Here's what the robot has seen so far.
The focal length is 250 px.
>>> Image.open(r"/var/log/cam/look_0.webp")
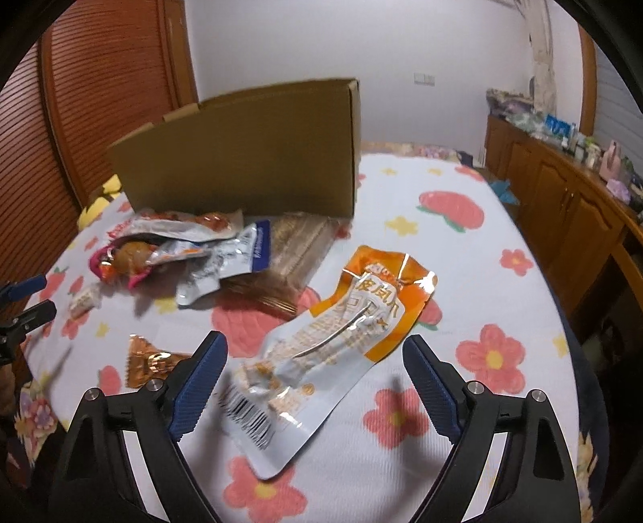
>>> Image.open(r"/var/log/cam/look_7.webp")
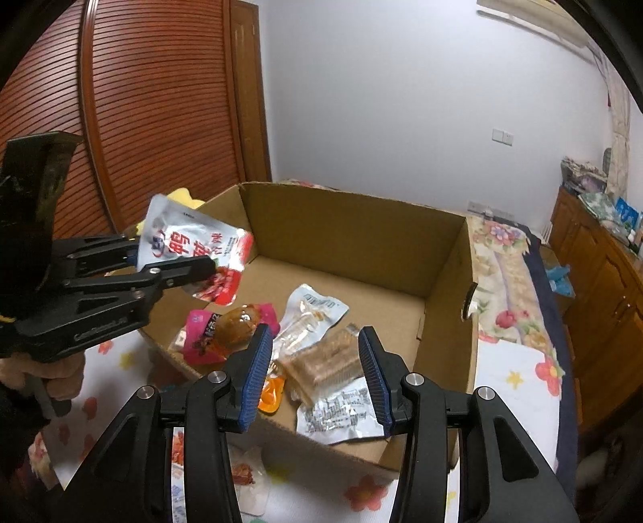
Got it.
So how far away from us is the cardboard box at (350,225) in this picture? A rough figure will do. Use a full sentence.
The cardboard box at (350,225) sits 12 inches from the camera.
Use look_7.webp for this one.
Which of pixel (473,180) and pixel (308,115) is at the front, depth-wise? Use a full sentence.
Comparing how far pixel (473,180) and pixel (308,115) are from the camera, the nearer is pixel (473,180).
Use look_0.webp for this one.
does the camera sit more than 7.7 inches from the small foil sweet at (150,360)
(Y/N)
N
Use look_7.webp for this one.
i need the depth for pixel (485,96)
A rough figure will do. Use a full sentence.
The z-distance from the camera to pixel (485,96) is 43 inches.
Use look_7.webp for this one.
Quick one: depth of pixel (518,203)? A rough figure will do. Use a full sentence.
The camera is separated from pixel (518,203) by 55 inches.
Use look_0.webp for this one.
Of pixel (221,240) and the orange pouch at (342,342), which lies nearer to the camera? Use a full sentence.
The nearer to the camera, of pixel (221,240) and the orange pouch at (342,342), is the orange pouch at (342,342).
